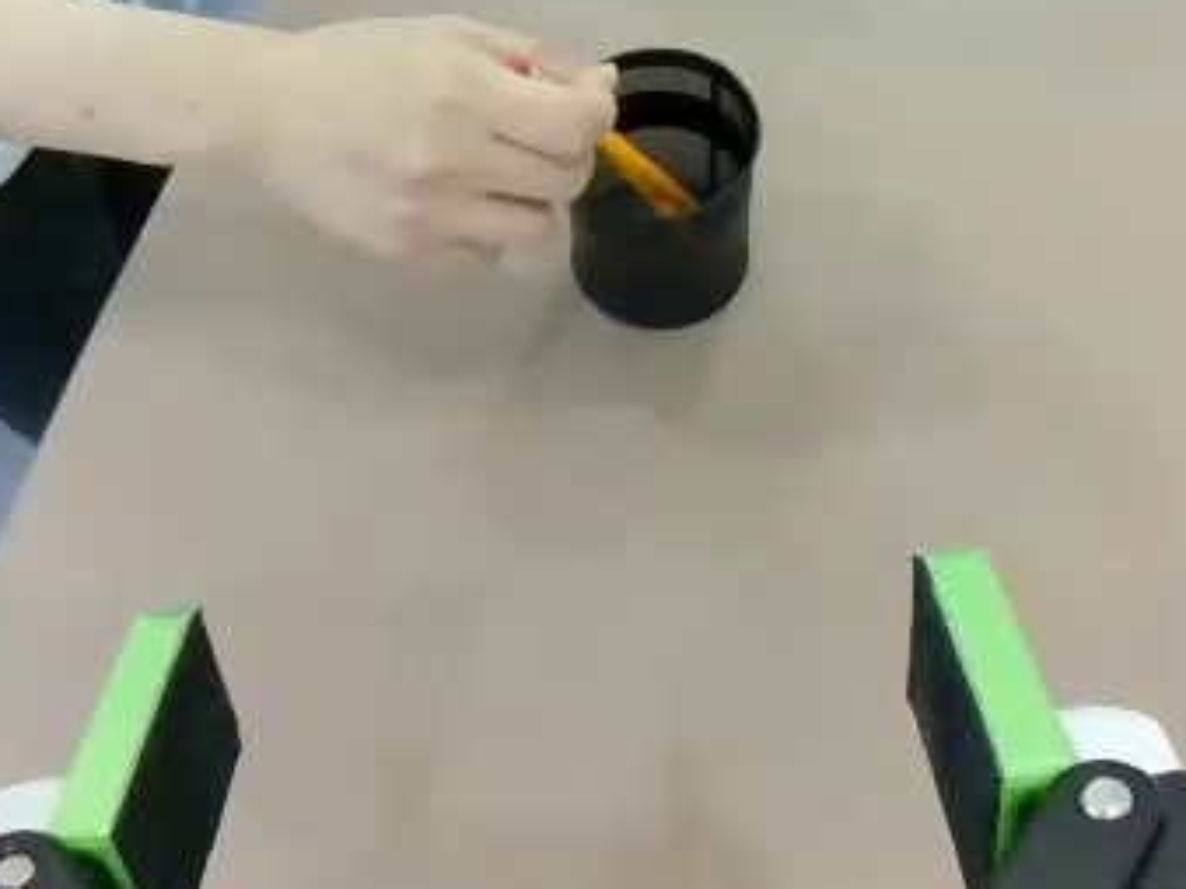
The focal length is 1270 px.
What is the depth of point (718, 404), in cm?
55.1
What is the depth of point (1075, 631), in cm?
48.7
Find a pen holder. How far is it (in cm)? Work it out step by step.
Pixel: (655, 271)
Endpoints: (650, 328), (678, 49)
Size in the image = √((678 − 650)² + (328 − 49)²) = 280 px
Real size ≈ 12.3 cm
Depth = focal length × real size ÷ size in the image = 1270 × 12.3 ÷ 280 = 55.8 cm
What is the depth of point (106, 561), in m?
0.536
